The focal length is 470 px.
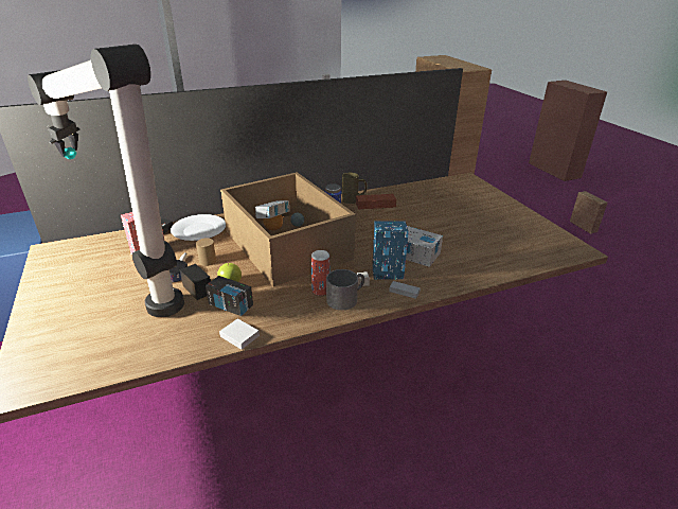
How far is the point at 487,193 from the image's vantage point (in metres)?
2.038

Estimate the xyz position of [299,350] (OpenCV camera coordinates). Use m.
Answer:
(-0.189, 0.456, 2.249)

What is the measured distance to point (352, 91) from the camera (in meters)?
2.014

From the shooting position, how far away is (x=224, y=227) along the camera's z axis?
1734 mm

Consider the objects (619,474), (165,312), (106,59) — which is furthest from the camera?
(619,474)

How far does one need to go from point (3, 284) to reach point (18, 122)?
90.4 centimetres

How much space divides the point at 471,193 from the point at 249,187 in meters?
0.957

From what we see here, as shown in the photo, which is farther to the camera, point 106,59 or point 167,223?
point 167,223

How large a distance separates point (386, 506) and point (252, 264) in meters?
0.941

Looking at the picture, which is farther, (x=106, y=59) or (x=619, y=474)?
(x=619, y=474)

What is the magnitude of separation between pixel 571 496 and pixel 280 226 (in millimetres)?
1396

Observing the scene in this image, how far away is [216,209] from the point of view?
2050mm

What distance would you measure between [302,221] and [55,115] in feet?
2.731

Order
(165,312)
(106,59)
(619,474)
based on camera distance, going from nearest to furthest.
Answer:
(106,59) < (165,312) < (619,474)

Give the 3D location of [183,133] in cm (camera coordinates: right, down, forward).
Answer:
(-60.5, -47.3, 183.9)

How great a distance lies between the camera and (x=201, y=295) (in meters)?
1.398

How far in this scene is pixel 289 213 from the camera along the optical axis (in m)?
1.840

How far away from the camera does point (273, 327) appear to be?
1.297m

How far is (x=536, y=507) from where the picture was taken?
1619 millimetres

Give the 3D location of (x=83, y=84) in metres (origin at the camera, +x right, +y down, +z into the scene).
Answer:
(-0.585, -0.389, 1.077)

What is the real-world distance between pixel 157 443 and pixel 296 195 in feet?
3.586

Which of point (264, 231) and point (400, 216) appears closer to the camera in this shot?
point (264, 231)

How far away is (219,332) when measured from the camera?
1.254m
